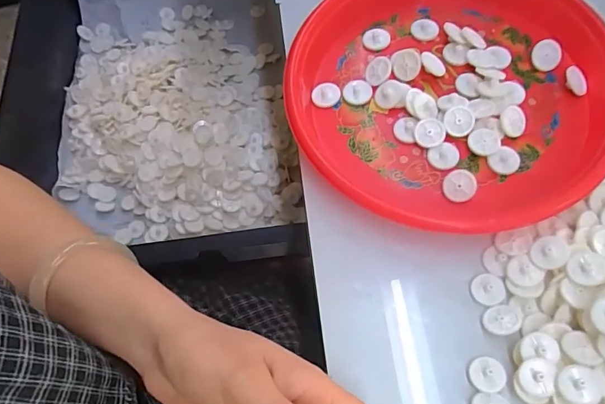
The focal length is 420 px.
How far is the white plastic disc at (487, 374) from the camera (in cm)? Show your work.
Edge pixels: (467, 374), (506, 374)
Real size ≈ 2.3 cm
Size in the image = 506 − 467 = 39 px
Depth = focal length × real size / size in the image = 420 × 2.3 / 39 = 24.8 cm
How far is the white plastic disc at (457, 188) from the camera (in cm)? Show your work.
Edge pixels: (442, 186), (477, 186)
Real size ≈ 2.4 cm
Size in the image = 477 − 442 = 35 px
Depth = focal length × real size / size in the image = 420 × 2.4 / 35 = 28.8 cm
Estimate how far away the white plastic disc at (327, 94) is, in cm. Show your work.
Edge pixels: (310, 95), (341, 95)
Real size ≈ 2.4 cm
Size in the image = 341 − 310 = 31 px
Depth = focal length × real size / size in the image = 420 × 2.4 / 31 = 32.5 cm
